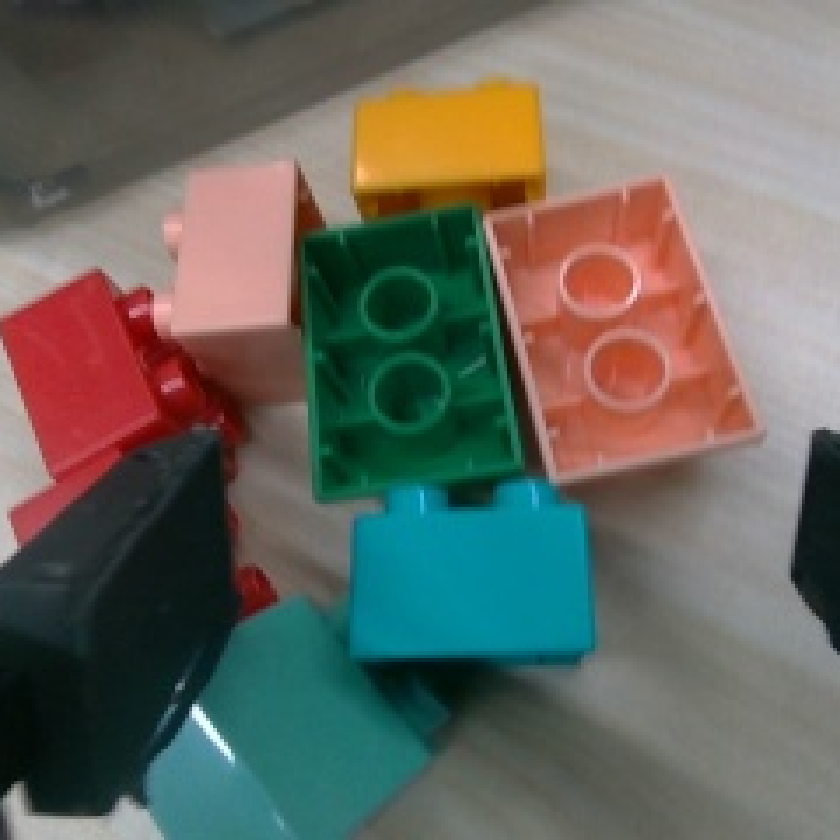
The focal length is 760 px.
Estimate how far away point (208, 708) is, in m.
0.097
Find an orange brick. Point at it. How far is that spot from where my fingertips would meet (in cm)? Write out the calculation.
Where the fingertips would meet: at (507, 464), depth ≈ 11.2 cm
Orange brick: at (449, 148), depth ≈ 12.5 cm
Forward = object depth − fingertip depth = 12.5 − 11.2 = 1.3 cm
Right of the fingertips ≈ -0.8 cm
Down from the fingertips ≈ -5.1 cm
Total distance = √(forward² + right² + down²) = √(1.3² + (-0.8)² + (-5.1)²) = 5.3 cm
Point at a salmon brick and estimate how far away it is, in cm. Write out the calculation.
Position in the image: (617, 330)
Edge pixels: (515, 351), (717, 309)
Size in pixels = √((717 − 515)² + (351 − 309)²) = 206 px
True size ≈ 3.2 cm
Distance = focal length × true size ÷ size in pixels = 760 × 3.2 ÷ 206 = 11.8 cm
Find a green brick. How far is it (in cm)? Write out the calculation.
Position in the image: (407, 351)
Edge pixels: (306, 366), (500, 339)
Size in pixels = √((500 − 306)² + (366 − 339)²) = 196 px
True size ≈ 3.2 cm
Distance = focal length × true size ÷ size in pixels = 760 × 3.2 ÷ 196 = 12.4 cm
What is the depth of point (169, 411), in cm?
12.0
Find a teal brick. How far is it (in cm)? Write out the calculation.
Position in the image: (467, 579)
Edge pixels: (351, 572), (593, 572)
Size in pixels = 593 − 351 = 242 px
True size ≈ 3.2 cm
Distance = focal length × true size ÷ size in pixels = 760 × 3.2 ÷ 242 = 10.0 cm
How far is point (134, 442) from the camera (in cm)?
11.5
